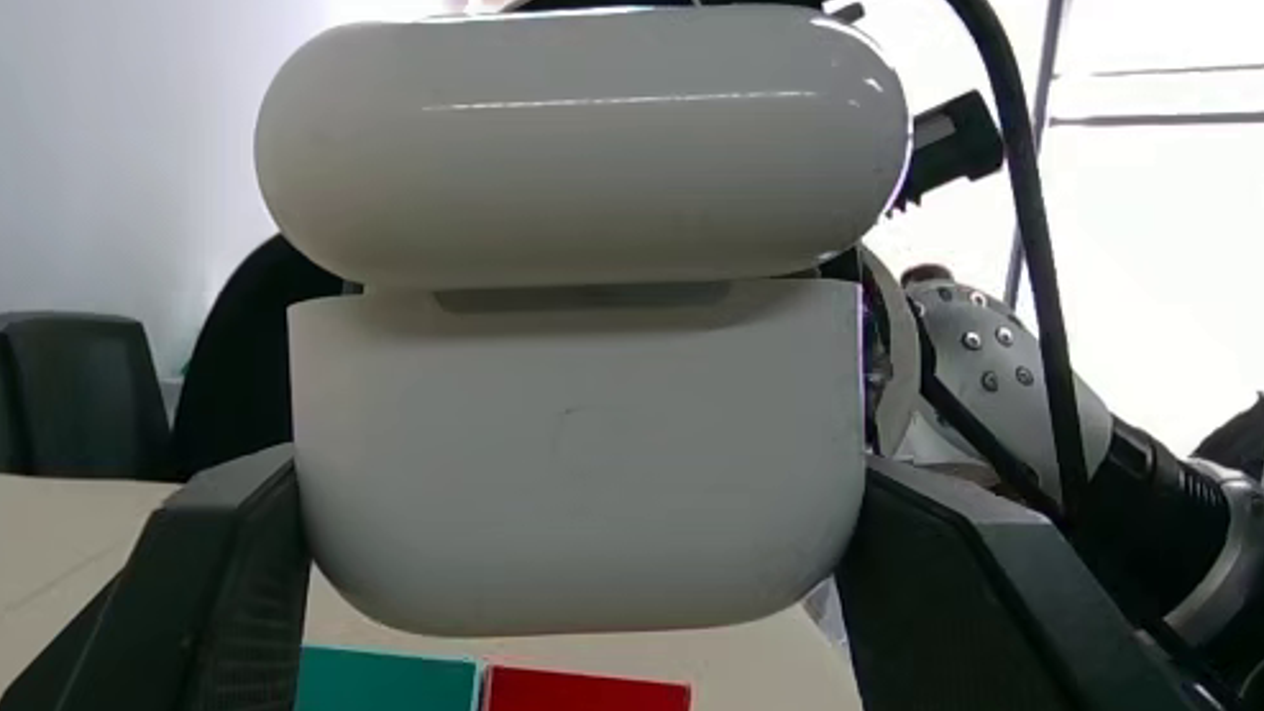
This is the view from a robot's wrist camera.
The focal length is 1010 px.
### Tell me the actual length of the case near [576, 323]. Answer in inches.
around 1.9 in

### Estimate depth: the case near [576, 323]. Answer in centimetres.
Around 8.7 cm.

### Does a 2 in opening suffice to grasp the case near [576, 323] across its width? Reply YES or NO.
YES

